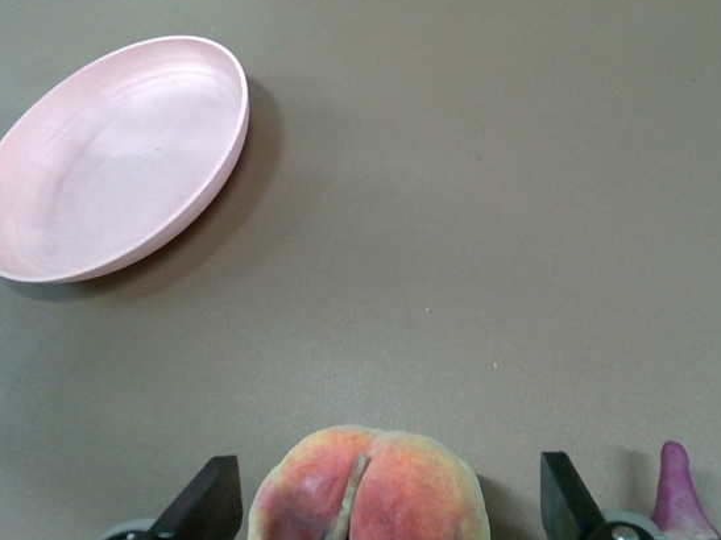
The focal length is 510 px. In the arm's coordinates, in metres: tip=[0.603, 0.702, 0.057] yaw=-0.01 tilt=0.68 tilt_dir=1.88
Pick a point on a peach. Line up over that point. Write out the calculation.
Peach: pixel (371, 514)
Where the gripper would land: (391, 464)
Error right in the picture ≈ -0.004 m
Error up in the picture ≈ -0.015 m
Picture right, in the arm's axes = (cos(yaw), sin(yaw)) = (cos(-0.01), sin(-0.01)) = (1.000, -0.010)
Picture up, in the arm's axes = (-sin(yaw), cos(yaw)) = (0.010, 1.000)
Move = error right × picture right + error up × picture up = -0.004 × (1.000, -0.010) + (-0.015) × (0.010, 1.000) = (-0.004, -0.015) m
New position = tip + move = (0.603, 0.702) + (-0.004, -0.015) = (0.599, 0.687) m
Length of the move = √((-0.004)² + (-0.015)²) = 0.016 m
Lined up to begin with (within 0.02 m)? 0.016 < 0.02, so yes
